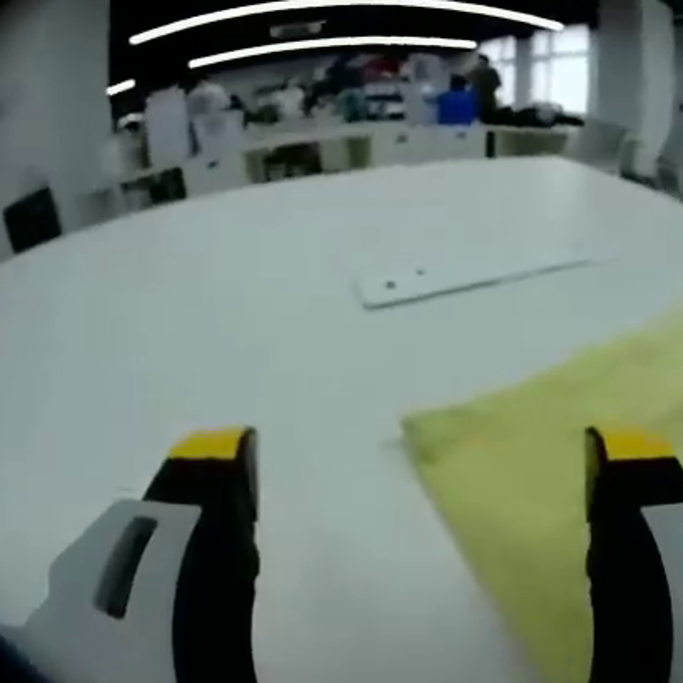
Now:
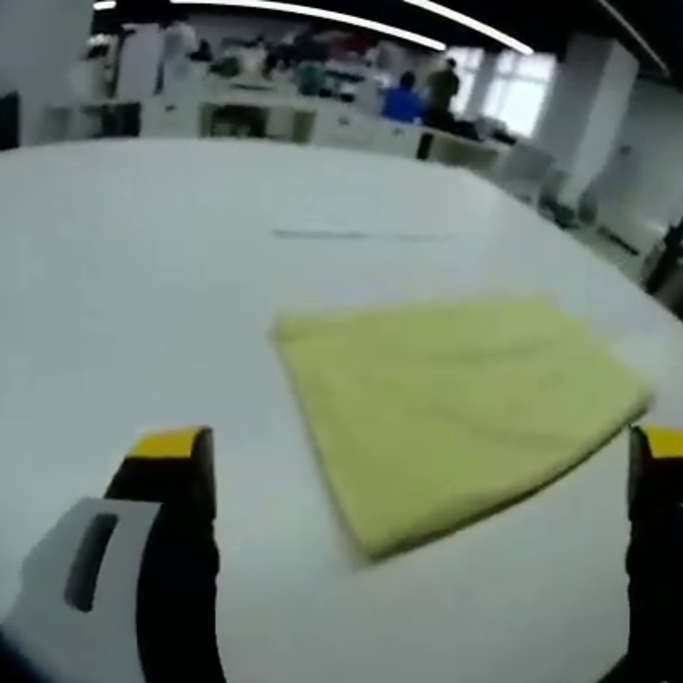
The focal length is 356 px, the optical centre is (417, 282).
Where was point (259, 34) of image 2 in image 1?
[289, 75]
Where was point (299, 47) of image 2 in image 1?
[334, 79]
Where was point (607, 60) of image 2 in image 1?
[642, 16]
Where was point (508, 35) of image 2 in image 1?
[536, 16]
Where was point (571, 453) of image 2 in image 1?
out of view
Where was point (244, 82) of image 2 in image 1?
[287, 125]
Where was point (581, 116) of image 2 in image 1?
[634, 79]
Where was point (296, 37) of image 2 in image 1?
[327, 70]
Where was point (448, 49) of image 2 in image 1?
[479, 45]
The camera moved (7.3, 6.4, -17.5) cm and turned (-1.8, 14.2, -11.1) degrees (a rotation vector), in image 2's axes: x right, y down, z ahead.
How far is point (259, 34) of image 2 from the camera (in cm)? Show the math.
Match in image 1: (289, 75)
Lens distortion: too large to triangulate
Depth ≈ 442.9 cm
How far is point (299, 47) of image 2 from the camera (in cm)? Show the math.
Match in image 1: (334, 79)
Lens distortion: too large to triangulate
Depth ≈ 474.8 cm
